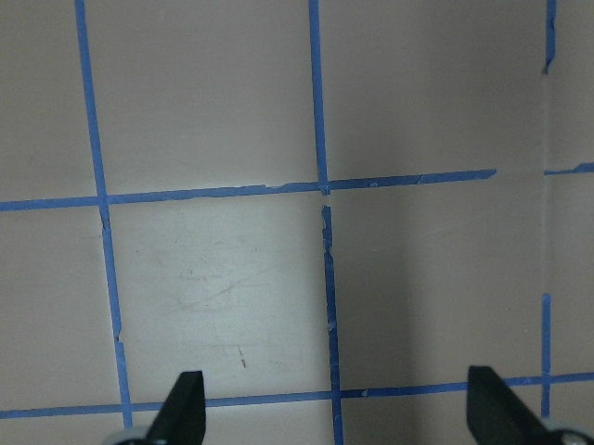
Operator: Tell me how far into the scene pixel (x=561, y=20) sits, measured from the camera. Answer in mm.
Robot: About 445 mm from the camera.
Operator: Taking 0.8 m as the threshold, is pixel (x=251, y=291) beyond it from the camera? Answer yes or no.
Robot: no
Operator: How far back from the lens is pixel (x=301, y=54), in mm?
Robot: 448 mm from the camera.
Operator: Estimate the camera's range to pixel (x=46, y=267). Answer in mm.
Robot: 475 mm, roughly.
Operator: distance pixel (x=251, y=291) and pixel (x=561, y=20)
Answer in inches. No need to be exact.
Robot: Just about 17 in.
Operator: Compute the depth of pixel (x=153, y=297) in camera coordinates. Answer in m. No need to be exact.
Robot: Roughly 0.48 m.
